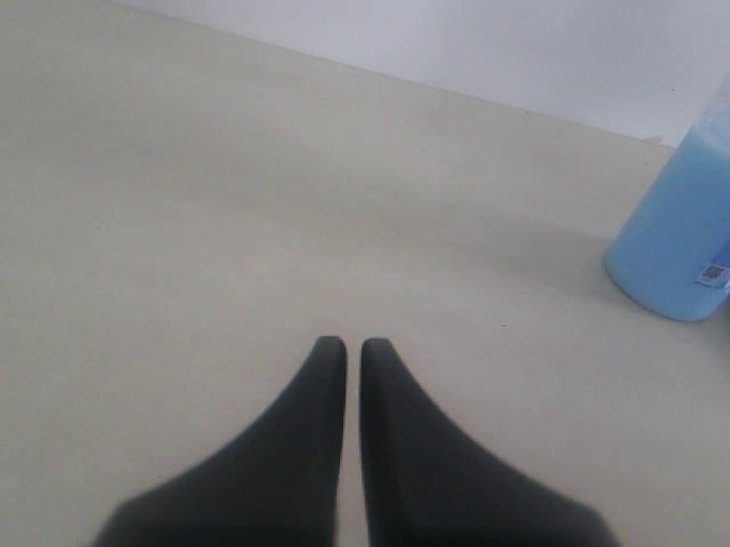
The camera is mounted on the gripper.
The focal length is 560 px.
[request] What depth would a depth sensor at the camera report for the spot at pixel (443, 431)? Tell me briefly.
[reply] Depth: 80 millimeters.
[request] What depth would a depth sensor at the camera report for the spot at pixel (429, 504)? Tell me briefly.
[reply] Depth: 58 millimeters.
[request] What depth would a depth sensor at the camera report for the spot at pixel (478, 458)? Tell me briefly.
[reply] Depth: 72 millimeters.
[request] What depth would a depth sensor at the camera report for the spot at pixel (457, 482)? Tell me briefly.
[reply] Depth: 64 millimeters.
